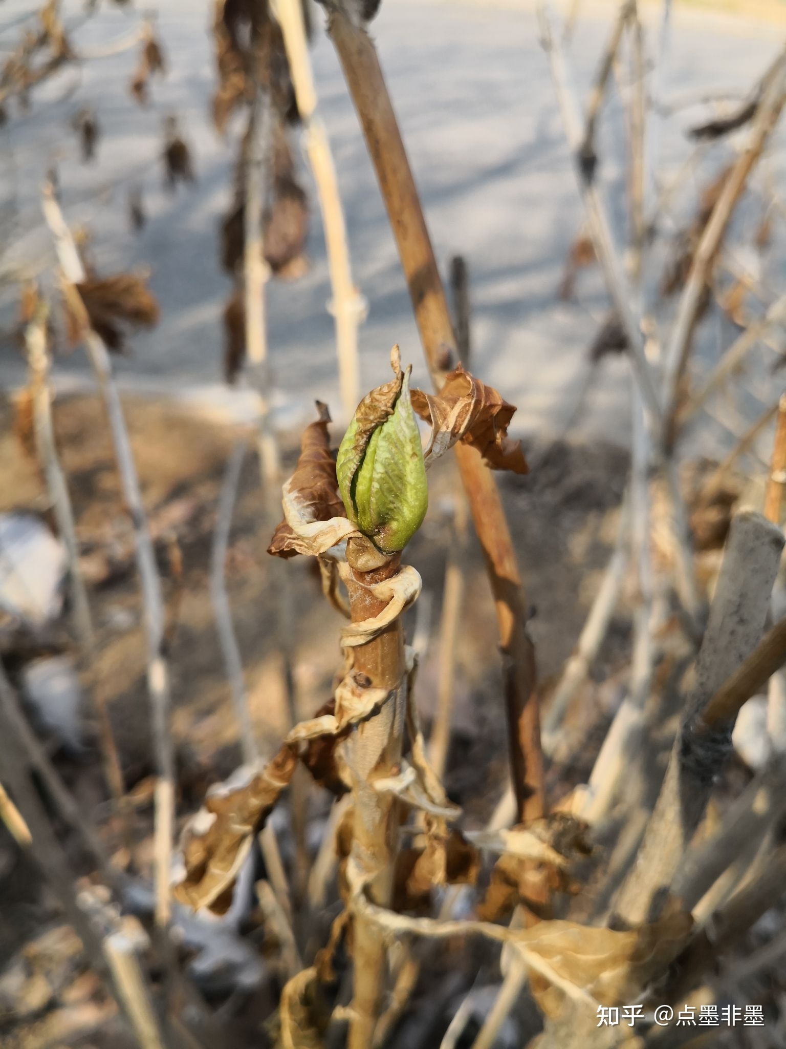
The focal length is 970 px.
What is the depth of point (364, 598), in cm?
15.6
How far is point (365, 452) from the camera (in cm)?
14.5
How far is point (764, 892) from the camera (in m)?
0.187
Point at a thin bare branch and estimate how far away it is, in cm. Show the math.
Pixel: (143, 566)
Edge pixels: (48, 194), (169, 918)
Size in the image = sqrt((169 - 48)**2 + (918 - 194)**2) = 734 px
Real size ~ 25.5 cm
Depth = focal length * real size / size in the image = 970 * 25.5 / 734 = 33.7 cm
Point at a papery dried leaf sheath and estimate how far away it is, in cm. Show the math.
Pixel: (230, 832)
Edge pixels: (186, 901), (284, 746)
Size in the image = sqrt((284 - 186)**2 + (901 - 746)**2) = 183 px
Real size ~ 3.8 cm
Depth = focal length * real size / size in the image = 970 * 3.8 / 183 = 20.1 cm
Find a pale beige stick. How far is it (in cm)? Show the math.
Pixel: (262, 391)
Edge pixels: (256, 102), (287, 914)
Size in the image = sqrt((287 - 256)**2 + (914 - 102)**2) = 813 px
Real size ~ 25.3 cm
Depth = focal length * real size / size in the image = 970 * 25.3 / 813 = 30.2 cm
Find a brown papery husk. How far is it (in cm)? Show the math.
Pixel: (311, 485)
Edge pixels: (292, 556), (326, 405)
Size in the image = sqrt((326 - 292)**2 + (556 - 405)**2) = 155 px
Real size ~ 2.6 cm
Depth = focal length * real size / size in the image = 970 * 2.6 / 155 = 16.3 cm
